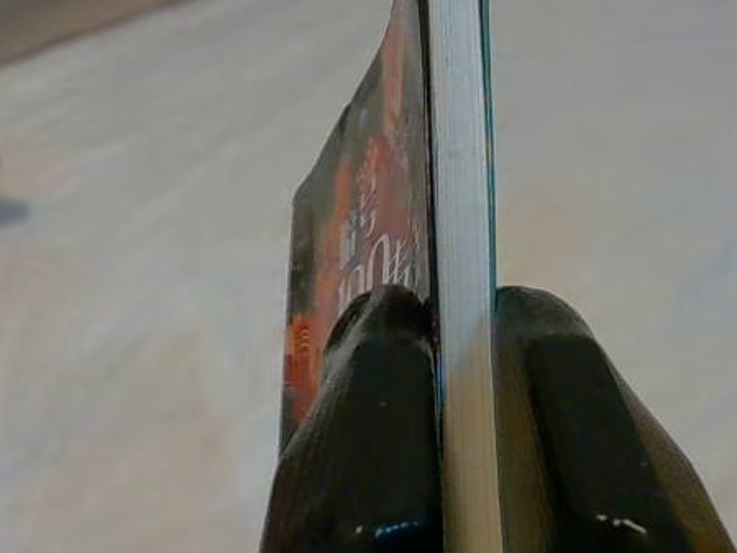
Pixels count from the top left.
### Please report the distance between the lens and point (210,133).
Around 535 mm.

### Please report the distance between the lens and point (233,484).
Around 266 mm.

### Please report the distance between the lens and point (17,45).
Around 780 mm.

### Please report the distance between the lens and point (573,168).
Around 441 mm.

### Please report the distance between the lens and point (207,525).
Around 252 mm.

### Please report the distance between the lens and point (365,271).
Around 161 mm.

